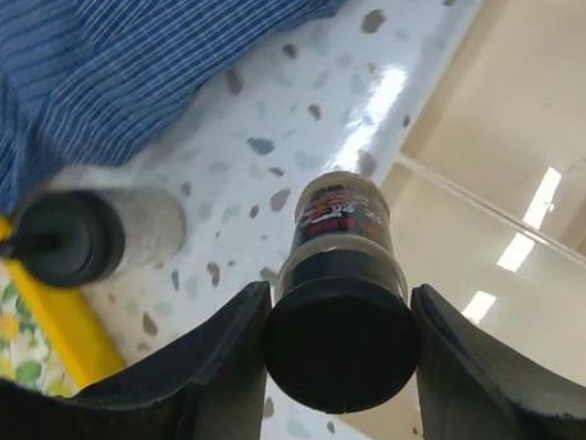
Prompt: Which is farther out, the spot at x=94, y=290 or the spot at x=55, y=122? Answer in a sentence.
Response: Given the spot at x=94, y=290 and the spot at x=55, y=122, the farther one from the lens is the spot at x=94, y=290.

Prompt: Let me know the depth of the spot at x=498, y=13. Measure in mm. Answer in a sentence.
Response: The z-distance from the camera to the spot at x=498, y=13 is 343mm.

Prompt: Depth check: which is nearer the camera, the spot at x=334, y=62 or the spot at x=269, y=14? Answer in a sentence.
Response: Comparing the spot at x=334, y=62 with the spot at x=269, y=14, the nearer to the camera is the spot at x=269, y=14.

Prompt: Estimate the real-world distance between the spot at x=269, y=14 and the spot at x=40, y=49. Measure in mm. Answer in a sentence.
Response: The distance from the spot at x=269, y=14 to the spot at x=40, y=49 is 144mm.

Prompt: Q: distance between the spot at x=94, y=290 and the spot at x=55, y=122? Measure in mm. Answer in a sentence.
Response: As the crow flies, the spot at x=94, y=290 to the spot at x=55, y=122 is 154mm.

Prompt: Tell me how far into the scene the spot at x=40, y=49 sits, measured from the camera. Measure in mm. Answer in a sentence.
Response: The camera sees the spot at x=40, y=49 at a depth of 334mm.

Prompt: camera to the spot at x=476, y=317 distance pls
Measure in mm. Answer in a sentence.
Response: The depth of the spot at x=476, y=317 is 361mm.

